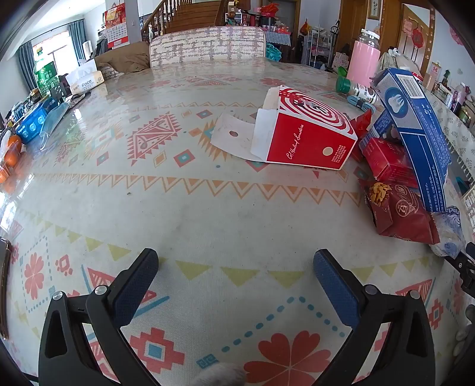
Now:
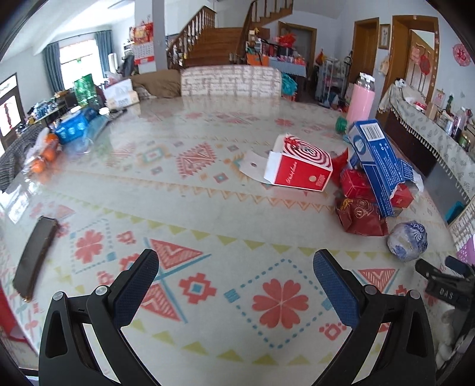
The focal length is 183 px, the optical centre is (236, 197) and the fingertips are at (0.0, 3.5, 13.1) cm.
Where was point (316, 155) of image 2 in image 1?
[330, 115]
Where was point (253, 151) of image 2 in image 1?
[233, 115]
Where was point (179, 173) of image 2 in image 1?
[128, 158]
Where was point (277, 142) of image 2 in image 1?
[268, 97]
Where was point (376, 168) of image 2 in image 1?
[425, 140]
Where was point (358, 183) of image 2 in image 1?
[392, 159]
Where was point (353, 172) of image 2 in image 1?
[383, 143]
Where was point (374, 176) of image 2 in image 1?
[420, 151]
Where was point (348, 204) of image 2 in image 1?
[386, 194]
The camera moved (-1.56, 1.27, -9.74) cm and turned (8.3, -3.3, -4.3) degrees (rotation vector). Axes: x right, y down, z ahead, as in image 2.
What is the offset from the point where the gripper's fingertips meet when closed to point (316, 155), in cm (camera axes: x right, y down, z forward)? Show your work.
In image 1: (330, 115)
Lens distortion: too large to triangulate
Estimated depth ≈ 24.1 cm
Right of the camera ≈ 11.5 cm
Down from the camera ≈ -6.1 cm
From the fingertips = (right, down, depth) - fingertips = (11.5, -6.1, 24.1) - (0.0, 3.5, 13.1) = (11.5, -9.6, 11.0) cm
Would the fingertips close on that exact spot? no
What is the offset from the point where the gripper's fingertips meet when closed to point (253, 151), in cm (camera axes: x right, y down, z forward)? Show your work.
In image 1: (233, 115)
Lens distortion: small
Corrected for the turn = (233, 115) rotated by (-8.3, 3.3, 4.3) degrees = (248, 145)
Shift in y = 145 - 151 = -6 px, too small to triangulate
Estimated depth ≈ 33.2 cm
Right of the camera ≈ 3.3 cm
Down from the camera ≈ -8.6 cm
From the fingertips = (right, down, depth) - fingertips = (3.3, -8.6, 33.2) - (0.0, 3.5, 13.1) = (3.3, -12.1, 20.1) cm
Would the fingertips close on that exact spot? no
